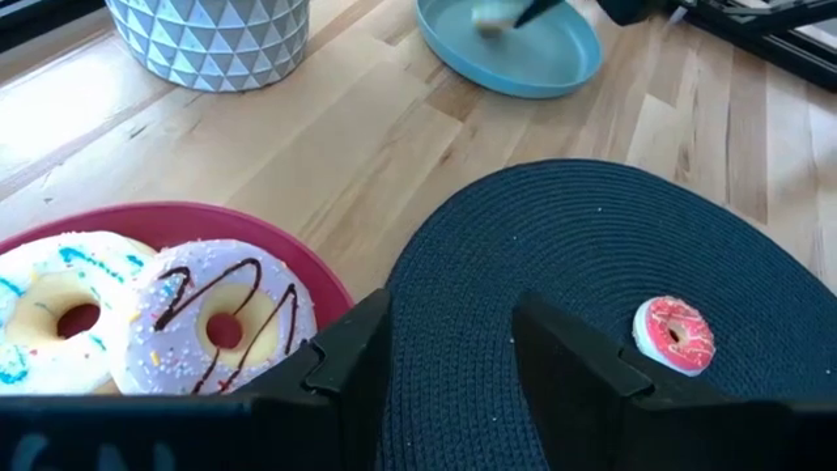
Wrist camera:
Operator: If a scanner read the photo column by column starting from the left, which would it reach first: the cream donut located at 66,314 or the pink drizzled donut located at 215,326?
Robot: The cream donut.
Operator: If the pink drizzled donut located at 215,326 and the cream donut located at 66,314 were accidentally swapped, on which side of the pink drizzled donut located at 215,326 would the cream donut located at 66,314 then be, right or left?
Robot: Right.
